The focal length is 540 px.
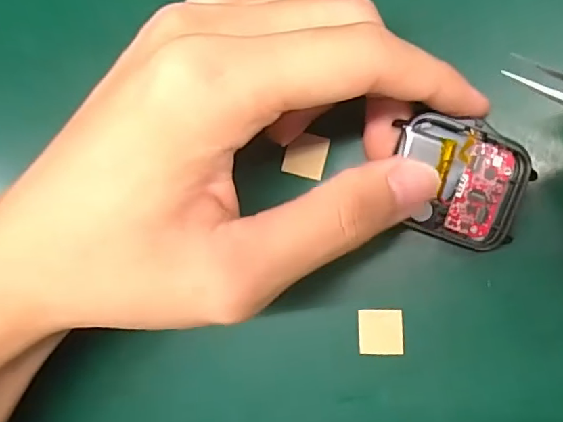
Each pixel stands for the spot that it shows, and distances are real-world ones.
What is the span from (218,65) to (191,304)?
0.06m

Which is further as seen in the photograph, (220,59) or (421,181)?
(421,181)

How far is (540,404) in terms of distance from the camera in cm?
17.0

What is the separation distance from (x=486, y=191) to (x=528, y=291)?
3.7cm

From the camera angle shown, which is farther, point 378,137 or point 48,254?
point 378,137

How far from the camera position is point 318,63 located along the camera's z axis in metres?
0.14

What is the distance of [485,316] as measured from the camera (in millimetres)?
177

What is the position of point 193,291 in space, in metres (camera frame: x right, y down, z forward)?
(-0.022, 0.021, 0.143)

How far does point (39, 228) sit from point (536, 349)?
15.7 cm

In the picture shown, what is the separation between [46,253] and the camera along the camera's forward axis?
15.4cm

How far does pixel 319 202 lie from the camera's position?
146mm

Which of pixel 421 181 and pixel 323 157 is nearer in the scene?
pixel 421 181

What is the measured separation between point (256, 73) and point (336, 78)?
22 millimetres

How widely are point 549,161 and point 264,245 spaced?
0.10m

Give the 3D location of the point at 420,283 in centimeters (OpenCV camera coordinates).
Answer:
(4.8, 2.5, 18.2)

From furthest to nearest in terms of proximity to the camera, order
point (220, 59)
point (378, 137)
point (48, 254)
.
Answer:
1. point (378, 137)
2. point (48, 254)
3. point (220, 59)

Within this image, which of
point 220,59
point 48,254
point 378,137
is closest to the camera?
point 220,59

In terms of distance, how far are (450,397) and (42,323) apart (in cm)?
12.9

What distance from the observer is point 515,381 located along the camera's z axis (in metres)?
0.17

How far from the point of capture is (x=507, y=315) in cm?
17.5

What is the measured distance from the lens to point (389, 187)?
15.3 centimetres

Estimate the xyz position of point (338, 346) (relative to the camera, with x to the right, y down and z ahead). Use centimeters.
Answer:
(2.0, 4.8, 19.0)

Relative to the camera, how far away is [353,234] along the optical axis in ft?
0.48
